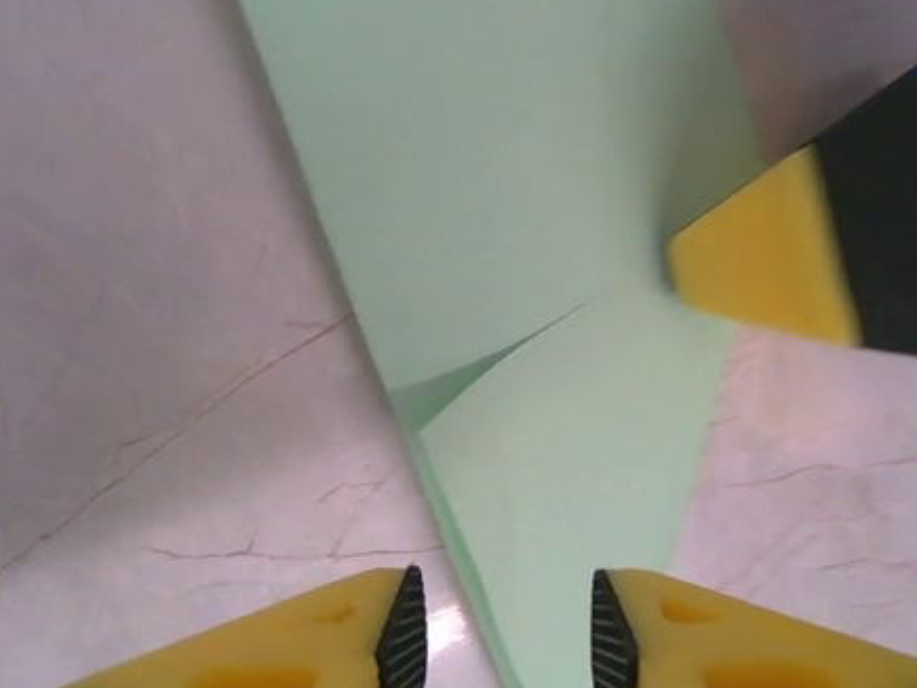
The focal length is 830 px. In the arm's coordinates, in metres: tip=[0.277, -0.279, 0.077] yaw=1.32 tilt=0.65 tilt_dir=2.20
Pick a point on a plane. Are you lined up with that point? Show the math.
Plane: at (473, 106)
Spot straight below the gripper: (357, 509)
Gap right in the image ≈ 0.022 m
Gap up in the image ≈ 0.074 m
Image right, in the arm's axes = (cos(yaw), sin(yaw)) = (cos(1.32), sin(1.32)) = (0.248, 0.969)
Image up, in the arm's axes = (-sin(yaw), cos(yaw)) = (-0.969, 0.248)
Move = gap right × image right + gap up × image up = 0.022 × (0.248, 0.969) + 0.074 × (-0.969, 0.248) = (-0.066, 0.040) m
Target = tip + move = (0.277, -0.279) + (-0.066, 0.040) = (0.211, -0.239) m
Distance to move = √((-0.066)² + 0.040²) = 0.077 m
Lined up (within 0.02 m)? 0.077 ≥ 0.02, so no
